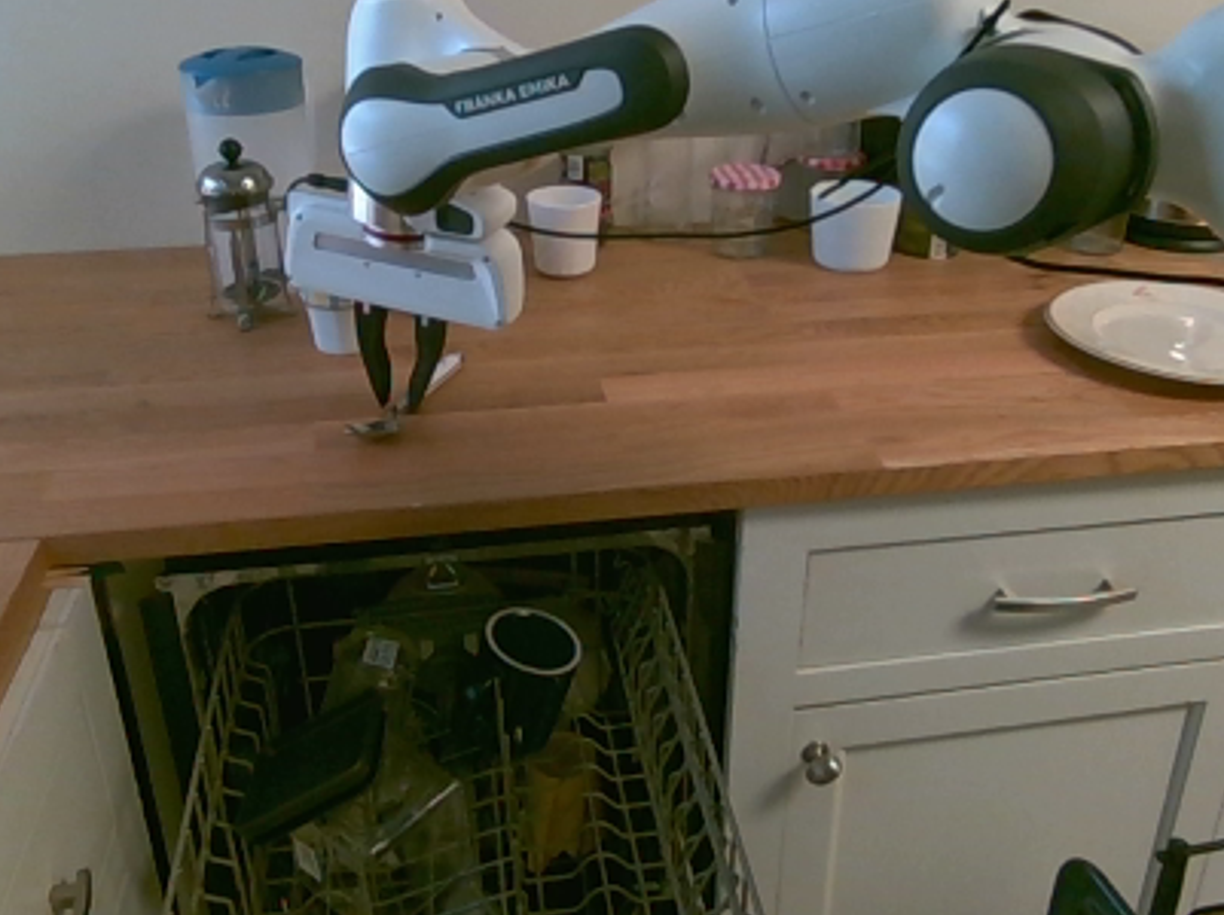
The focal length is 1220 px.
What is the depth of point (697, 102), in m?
0.713
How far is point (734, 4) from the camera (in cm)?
69.6
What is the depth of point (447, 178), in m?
0.782
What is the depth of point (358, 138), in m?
0.791
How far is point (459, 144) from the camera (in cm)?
76.7
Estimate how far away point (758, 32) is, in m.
0.689
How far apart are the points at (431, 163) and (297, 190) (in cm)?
25.7
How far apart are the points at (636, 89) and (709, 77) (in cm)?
4.3
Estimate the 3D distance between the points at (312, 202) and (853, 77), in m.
0.481
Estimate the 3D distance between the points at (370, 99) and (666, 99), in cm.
20.3
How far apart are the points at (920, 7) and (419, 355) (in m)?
0.520
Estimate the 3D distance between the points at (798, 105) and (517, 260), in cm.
32.9
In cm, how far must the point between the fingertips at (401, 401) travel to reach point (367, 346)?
5.9
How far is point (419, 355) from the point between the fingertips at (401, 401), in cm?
6.0
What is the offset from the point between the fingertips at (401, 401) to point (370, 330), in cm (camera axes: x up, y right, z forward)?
5.9, -2.0, -3.4
